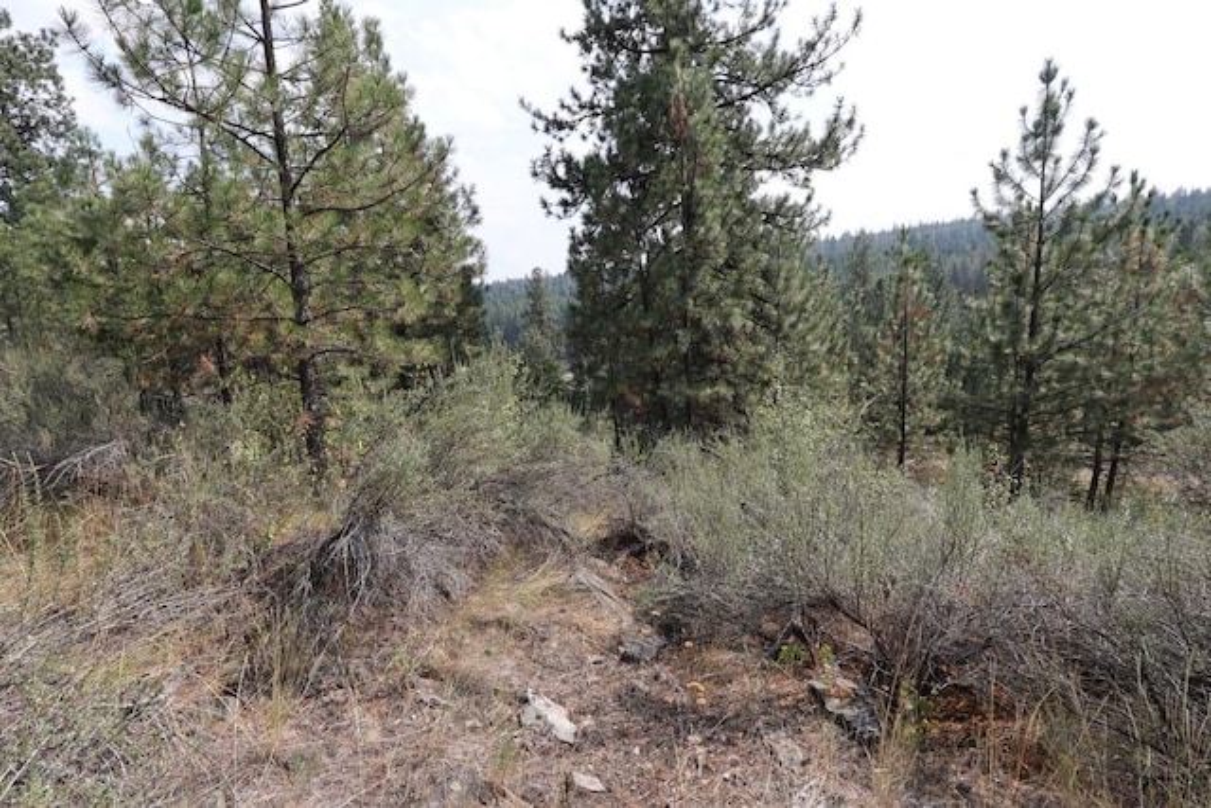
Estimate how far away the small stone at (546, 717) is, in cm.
276.6
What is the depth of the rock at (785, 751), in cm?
249.4
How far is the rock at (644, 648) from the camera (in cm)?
346.9
